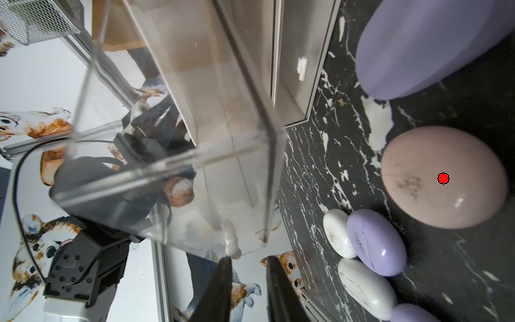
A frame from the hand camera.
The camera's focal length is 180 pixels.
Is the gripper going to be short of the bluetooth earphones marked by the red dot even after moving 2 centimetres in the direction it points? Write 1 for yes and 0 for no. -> 0
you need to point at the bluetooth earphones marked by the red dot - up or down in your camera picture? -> up
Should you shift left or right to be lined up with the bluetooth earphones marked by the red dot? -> right
